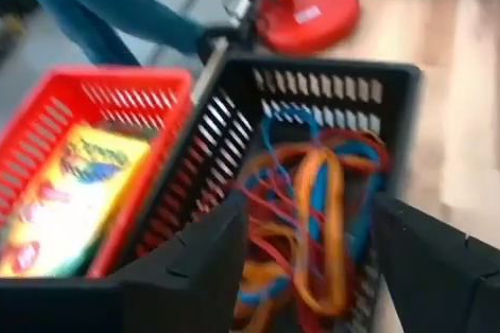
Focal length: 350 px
For someone facing the lens head-on, which arm, right or left, could reach the black basket at (357, 94) without crossing their body?
Left.
With pixel columns counted from the left edge, is the black basket at (357, 94)'s column minus the centre column negative or positive?
Positive.
